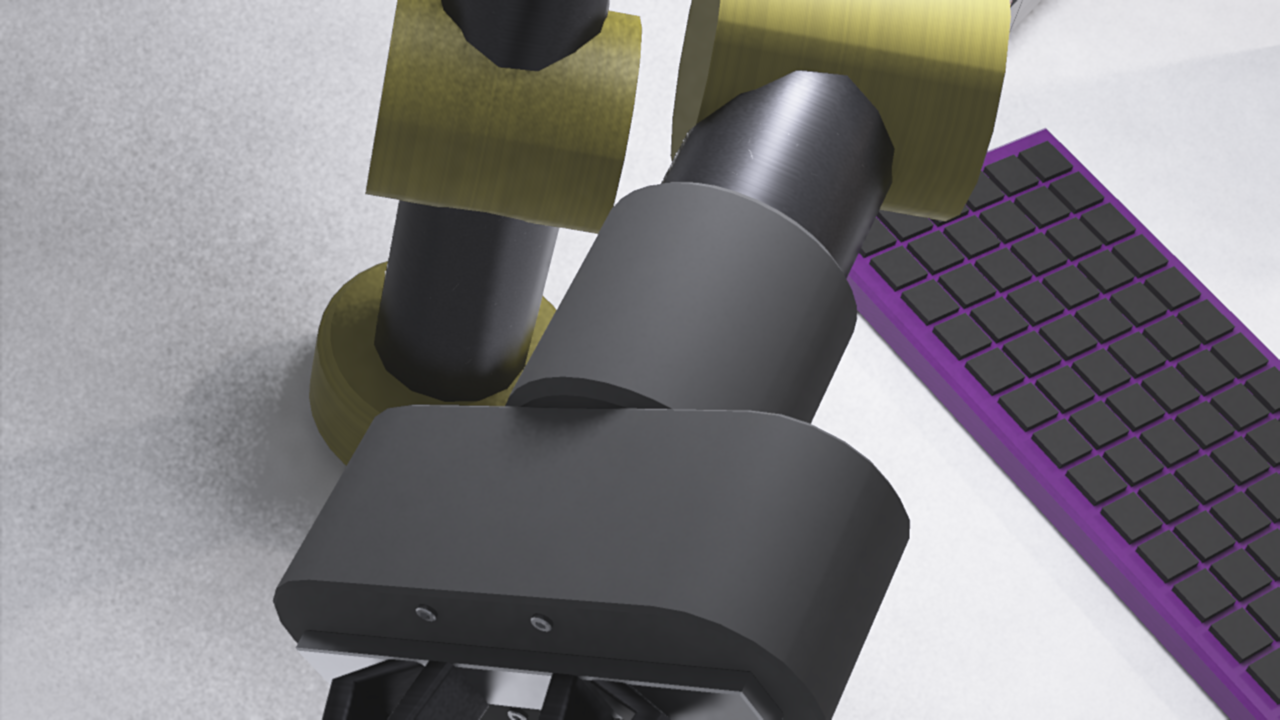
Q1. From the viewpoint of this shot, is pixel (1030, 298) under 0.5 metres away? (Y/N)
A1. N

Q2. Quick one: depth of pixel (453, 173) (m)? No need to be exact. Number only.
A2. 0.77

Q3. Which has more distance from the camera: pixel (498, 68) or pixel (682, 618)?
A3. pixel (498, 68)

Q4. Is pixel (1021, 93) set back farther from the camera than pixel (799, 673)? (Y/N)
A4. Y

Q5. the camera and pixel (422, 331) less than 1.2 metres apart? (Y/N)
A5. Y

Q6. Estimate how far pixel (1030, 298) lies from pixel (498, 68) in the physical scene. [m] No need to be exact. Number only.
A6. 0.29

